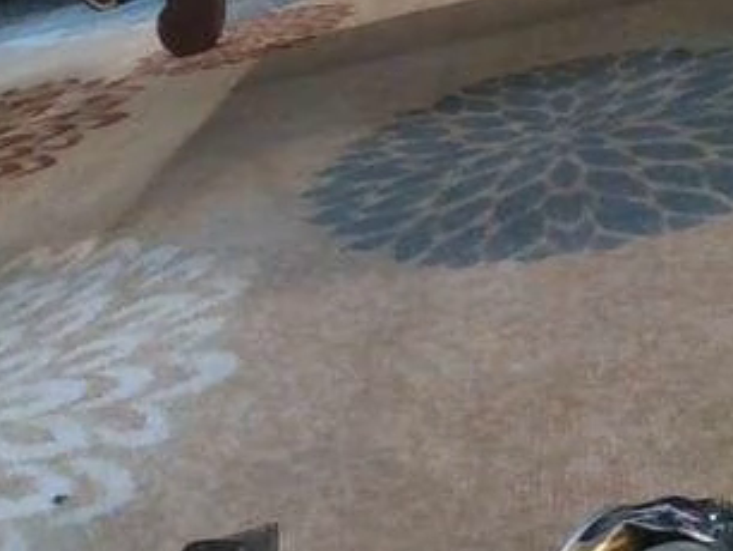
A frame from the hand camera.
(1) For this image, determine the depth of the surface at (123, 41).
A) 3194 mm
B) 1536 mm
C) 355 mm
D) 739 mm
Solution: B)
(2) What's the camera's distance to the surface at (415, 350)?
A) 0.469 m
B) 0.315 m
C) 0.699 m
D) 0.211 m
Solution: A)
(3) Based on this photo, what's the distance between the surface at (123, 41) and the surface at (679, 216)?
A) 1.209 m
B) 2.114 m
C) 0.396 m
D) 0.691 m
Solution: A)
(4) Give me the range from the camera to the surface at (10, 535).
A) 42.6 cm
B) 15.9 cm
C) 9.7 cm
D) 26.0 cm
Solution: A)
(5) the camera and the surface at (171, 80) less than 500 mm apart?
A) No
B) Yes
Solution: A)
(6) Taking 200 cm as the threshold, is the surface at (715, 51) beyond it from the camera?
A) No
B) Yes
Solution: A)
